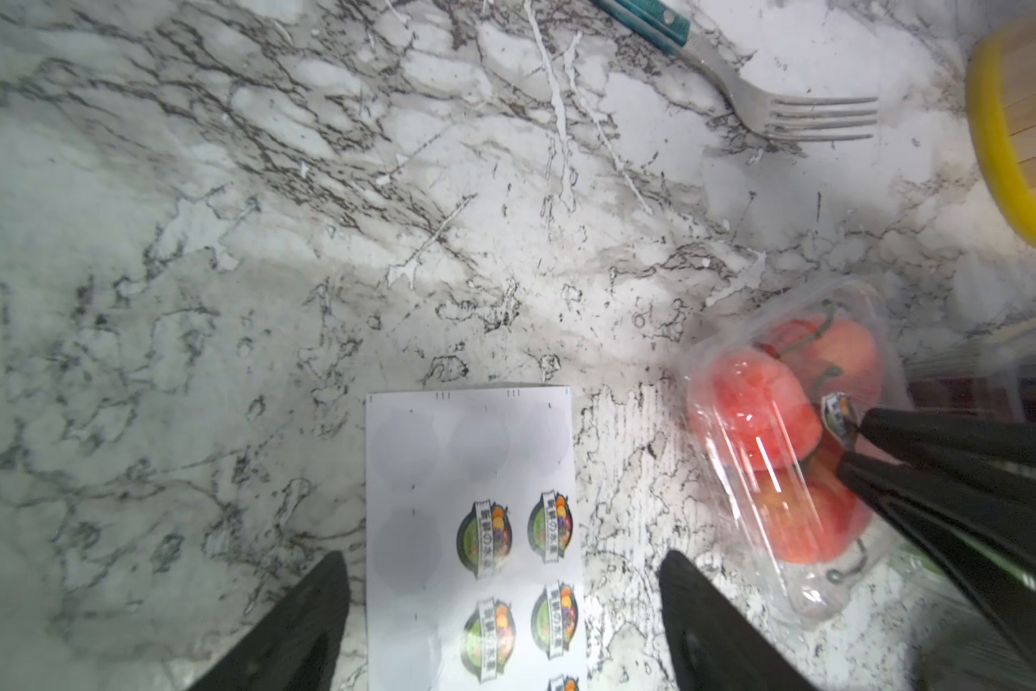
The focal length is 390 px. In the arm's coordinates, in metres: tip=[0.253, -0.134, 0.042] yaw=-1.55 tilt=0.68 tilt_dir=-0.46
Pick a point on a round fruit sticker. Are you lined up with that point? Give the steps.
Round fruit sticker: at (485, 536)
Spot straight below the gripper: (461, 529)
Error right in the picture ≈ 0.008 m
Error up in the picture ≈ -0.003 m
Picture right, in the arm's axes = (cos(yaw), sin(yaw)) = (cos(-1.55), sin(-1.55)) = (0.021, -1.000)
Picture up, in the arm's axes = (-sin(yaw), cos(yaw)) = (1.000, 0.021)
Move = error right * picture right + error up * picture up = 0.008 * (0.021, -1.000) + (-0.003) * (1.000, 0.021) = (-0.003, -0.008) m
Target = tip + move = (0.253, -0.134) + (-0.003, -0.008) = (0.250, -0.142) m
Distance to move = sqrt((-0.003)^2 + (-0.008)^2) = 0.009 m
Lined up (within 0.02 m)? 0.009 < 0.02, so yes
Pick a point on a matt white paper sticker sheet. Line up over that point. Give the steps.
Matt white paper sticker sheet: at (473, 598)
Spot straight below the gripper: (461, 529)
Error right in the picture ≈ 0.005 m
Error up in the picture ≈ -0.021 m
Picture right, in the arm's axes = (cos(yaw), sin(yaw)) = (cos(-1.55), sin(-1.55)) = (0.021, -1.000)
Picture up, in the arm's axes = (-sin(yaw), cos(yaw)) = (1.000, 0.021)
Move = error right * picture right + error up * picture up = 0.005 * (0.021, -1.000) + (-0.021) * (1.000, 0.021) = (-0.021, -0.005) m
Target = tip + move = (0.253, -0.134) + (-0.021, -0.005) = (0.232, -0.139) m
Distance to move = sqrt((-0.021)^2 + (-0.005)^2) = 0.022 m
Lined up already (within 0.02 m)? 0.022 >= 0.02, so no
